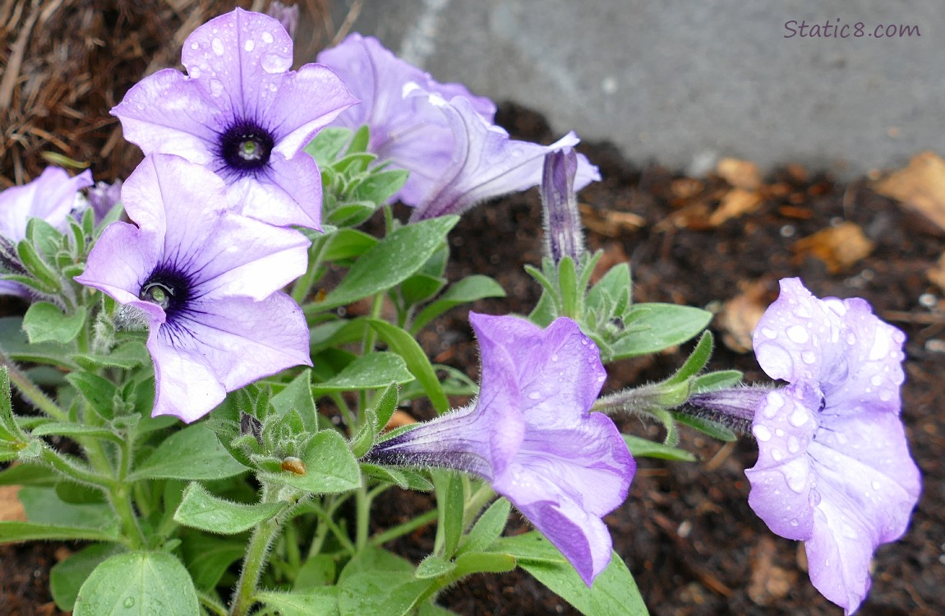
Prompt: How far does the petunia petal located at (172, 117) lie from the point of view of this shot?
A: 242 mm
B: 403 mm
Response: A

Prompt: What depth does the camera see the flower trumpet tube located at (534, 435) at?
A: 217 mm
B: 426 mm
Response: A

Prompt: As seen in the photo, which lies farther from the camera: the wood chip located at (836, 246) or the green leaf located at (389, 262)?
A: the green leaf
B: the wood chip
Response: B

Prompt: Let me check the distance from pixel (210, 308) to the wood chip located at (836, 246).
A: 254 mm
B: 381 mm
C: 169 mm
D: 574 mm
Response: A

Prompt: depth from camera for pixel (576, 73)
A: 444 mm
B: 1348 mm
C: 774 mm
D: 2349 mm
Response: A

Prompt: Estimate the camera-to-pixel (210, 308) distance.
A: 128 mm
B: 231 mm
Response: B

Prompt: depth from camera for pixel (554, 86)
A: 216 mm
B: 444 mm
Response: B

